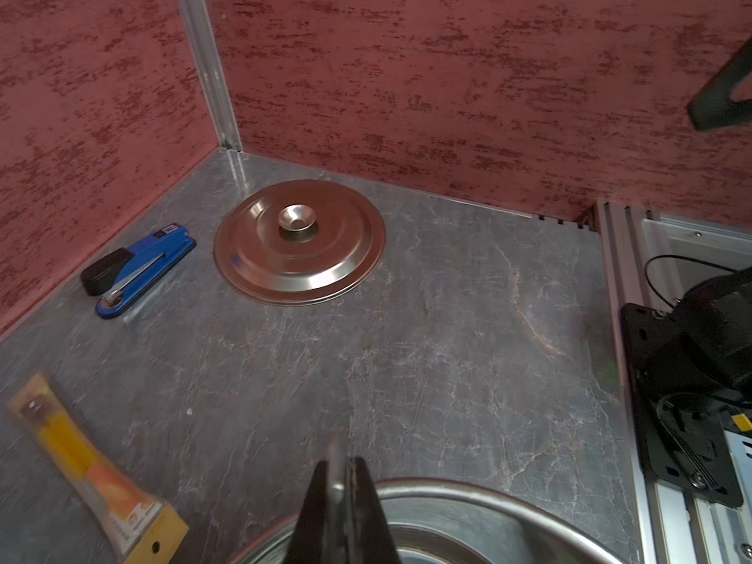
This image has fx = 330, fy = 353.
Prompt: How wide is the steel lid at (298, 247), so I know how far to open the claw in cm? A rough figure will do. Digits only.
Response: 26

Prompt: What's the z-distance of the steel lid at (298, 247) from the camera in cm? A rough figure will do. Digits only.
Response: 47

